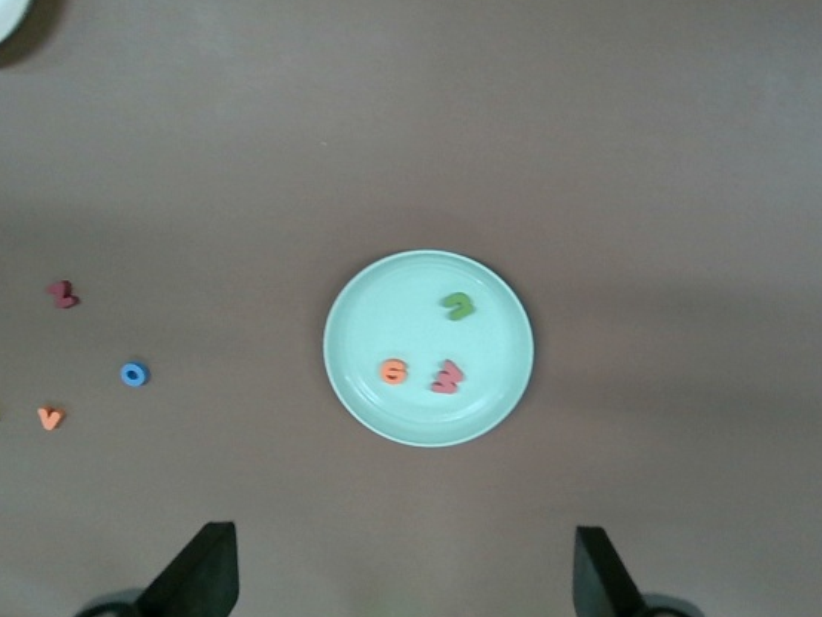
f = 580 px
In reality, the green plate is 20.0 centimeters wide.
